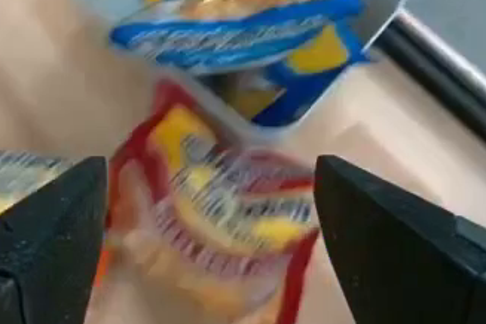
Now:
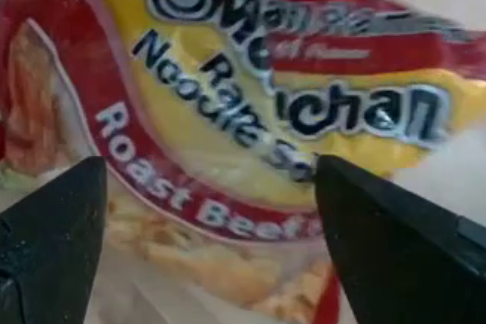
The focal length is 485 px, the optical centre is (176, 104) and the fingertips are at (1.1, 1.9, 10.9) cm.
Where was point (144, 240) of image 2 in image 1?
[173, 276]
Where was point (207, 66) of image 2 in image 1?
[206, 184]
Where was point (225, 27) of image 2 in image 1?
[215, 168]
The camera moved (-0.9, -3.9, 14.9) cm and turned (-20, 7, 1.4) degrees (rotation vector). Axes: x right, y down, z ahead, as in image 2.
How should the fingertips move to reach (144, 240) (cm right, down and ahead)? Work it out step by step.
Match in image 1: (173, 276)
Lens distortion: small
Without the rotation = (173, 276) rotated by (20, -7, -1.4) degrees = (117, 101)
Parallax in y = 101 - 240 = -139 px
Pixels from centre = 101 - 104 = -3 px
Depth = (focal length * move down - pixels from centre * move ahead) / parallax = (485 * (-3.9) - (-3) * 14.9) / (-139) = (-1891.5 - (-44.7)) / (-139) = -1846.8 / (-139) = 13.3 cm
Right of the camera = (x - centre x) * depth / focal length = (144 - 176) * 13.3 / 485 = -0.9 cm
Down from the camera = (y - centre y) * depth / focal length = (240 - 104) * 13.3 / 485 = 3.7 cm
From the fingertips = (right, down, depth) - fingertips = (-0.9, 3.7, 13.3) - (1.1, 1.9, 10.9) = (-2.0, 1.8, 2.4) cm
If I closed now, would that point be between the fingertips? no
